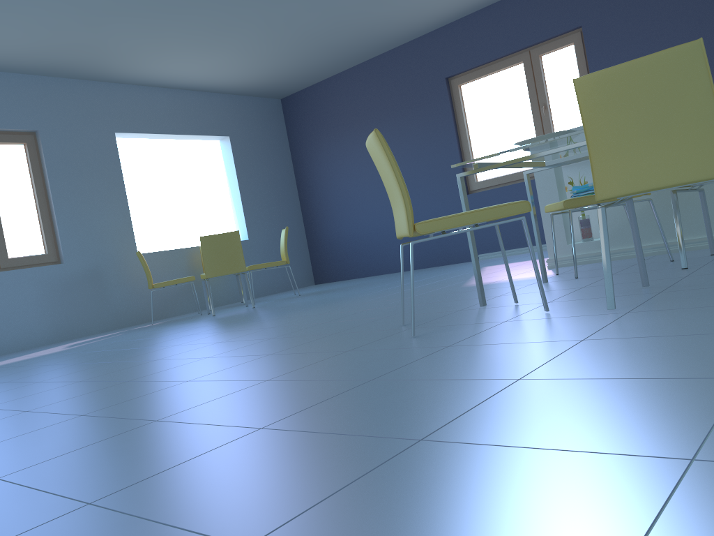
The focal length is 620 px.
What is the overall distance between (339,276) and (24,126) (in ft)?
12.7

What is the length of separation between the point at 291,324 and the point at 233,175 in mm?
4574

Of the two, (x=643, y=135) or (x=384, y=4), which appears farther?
(x=384, y=4)

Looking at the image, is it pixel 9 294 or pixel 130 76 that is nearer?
pixel 9 294

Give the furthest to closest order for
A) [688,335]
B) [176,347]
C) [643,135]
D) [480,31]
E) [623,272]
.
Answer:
1. [480,31]
2. [176,347]
3. [623,272]
4. [643,135]
5. [688,335]

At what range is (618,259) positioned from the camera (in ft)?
11.6

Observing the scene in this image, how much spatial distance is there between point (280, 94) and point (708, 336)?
23.9ft

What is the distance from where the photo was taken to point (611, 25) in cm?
546

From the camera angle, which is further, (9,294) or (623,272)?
(9,294)

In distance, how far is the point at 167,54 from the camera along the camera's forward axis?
19.3 ft

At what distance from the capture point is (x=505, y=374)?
1301mm

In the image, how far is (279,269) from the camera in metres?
7.81

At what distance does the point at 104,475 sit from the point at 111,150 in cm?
580

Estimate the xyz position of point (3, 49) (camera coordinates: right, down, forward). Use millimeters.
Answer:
(-2933, -1809, 5135)

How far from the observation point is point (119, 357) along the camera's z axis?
320 cm

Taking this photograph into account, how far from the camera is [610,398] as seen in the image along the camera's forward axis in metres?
1.01

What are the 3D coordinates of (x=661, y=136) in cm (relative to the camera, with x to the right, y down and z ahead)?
(85, -37, 173)

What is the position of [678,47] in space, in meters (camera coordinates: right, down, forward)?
(0.85, -0.58, 1.64)

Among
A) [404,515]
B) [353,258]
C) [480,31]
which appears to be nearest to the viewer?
[404,515]

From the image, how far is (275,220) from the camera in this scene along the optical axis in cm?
785

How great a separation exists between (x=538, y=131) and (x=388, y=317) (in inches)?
157

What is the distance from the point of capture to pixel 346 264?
7835 mm

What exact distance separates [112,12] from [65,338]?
2895 millimetres
